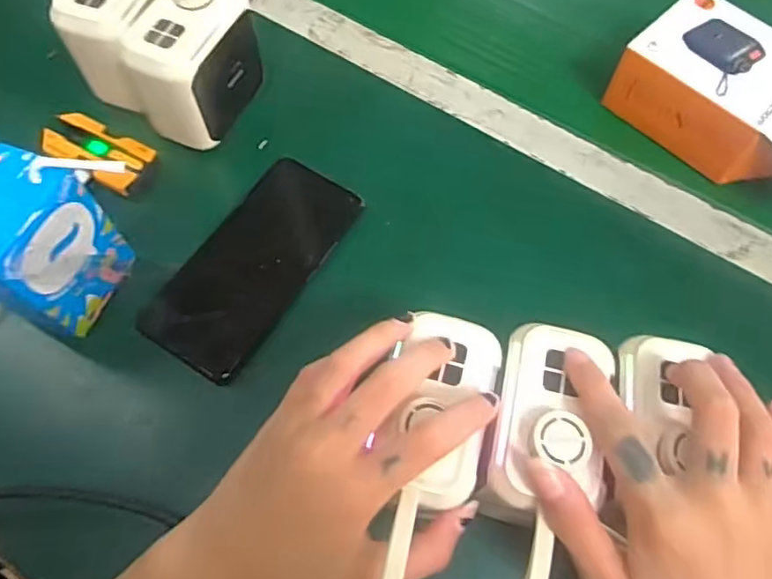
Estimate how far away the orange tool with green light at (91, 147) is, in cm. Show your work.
Endpoints: (44, 126), (146, 177)
Physical size ~ 7.8 cm
Apparent size = sqrt((146 - 44)**2 + (177 - 126)**2) = 114 px
Focal length ~ 600 px
Depth = focal length * physical size / apparent size = 600 * 7.8 / 114 = 41.1 cm
